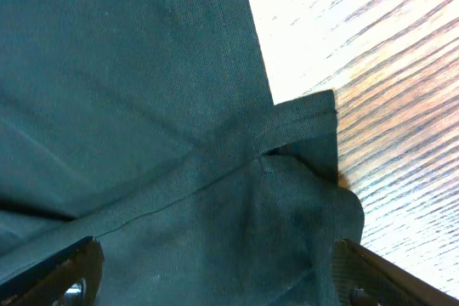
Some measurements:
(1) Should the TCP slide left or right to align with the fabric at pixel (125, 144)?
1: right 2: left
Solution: 2: left
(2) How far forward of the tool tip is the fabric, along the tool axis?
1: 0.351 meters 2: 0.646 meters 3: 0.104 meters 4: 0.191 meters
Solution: 3: 0.104 meters
